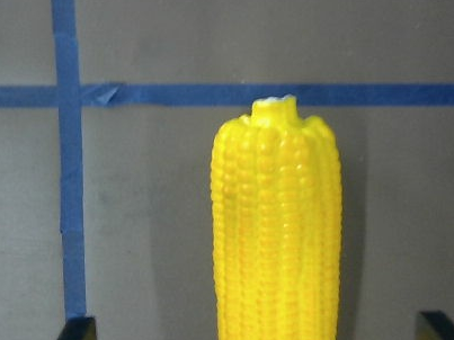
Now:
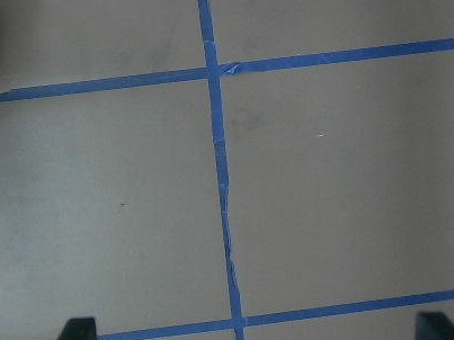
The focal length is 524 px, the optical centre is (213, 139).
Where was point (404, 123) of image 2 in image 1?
[444, 239]
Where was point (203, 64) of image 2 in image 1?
[50, 80]
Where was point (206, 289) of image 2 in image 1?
out of view
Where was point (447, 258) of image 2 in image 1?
out of view
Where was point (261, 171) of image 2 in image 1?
[150, 298]
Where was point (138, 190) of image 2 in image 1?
out of view
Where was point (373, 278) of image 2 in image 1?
out of view
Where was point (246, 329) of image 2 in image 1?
out of view
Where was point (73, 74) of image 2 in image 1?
out of view
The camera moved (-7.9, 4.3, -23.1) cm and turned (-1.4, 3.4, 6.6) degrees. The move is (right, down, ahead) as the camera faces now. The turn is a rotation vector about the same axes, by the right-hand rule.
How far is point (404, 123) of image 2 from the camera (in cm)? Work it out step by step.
Match in image 1: (444, 239)
Lens distortion: small
Without the rotation = (444, 239) rotated by (1.4, -3.4, -6.6) degrees = (416, 199)
Disparity in y = 199 - 123 = 76 px
Pixels from centre = 199 - 139 = 60 px
Depth = (focal length * move down - pixels from centre * move ahead) / disparity = (524 * 4.3 - 60 * (-23.1)) / 76 = (2253.2 - (-1386)) / 76 = 3639.2 / 76 = 47.9 cm
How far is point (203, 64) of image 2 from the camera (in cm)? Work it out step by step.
Match in image 1: (50, 80)
Lens distortion: small
Without the rotation = (50, 80) rotated by (1.4, -3.4, -6.6) degrees = (8, 87)
Disparity in x = 8 - 203 = -195 px
Pixels from centre = 8 - 213 = -205 px
Depth = (focal length * move right - pixels from centre * move ahead) / disparity = (524 * (-7.9) - (-205) * (-23.1)) / (-195) = (-4139.6 - 4735.5) / (-195) = -8875.1 / (-195) = 45.5 cm
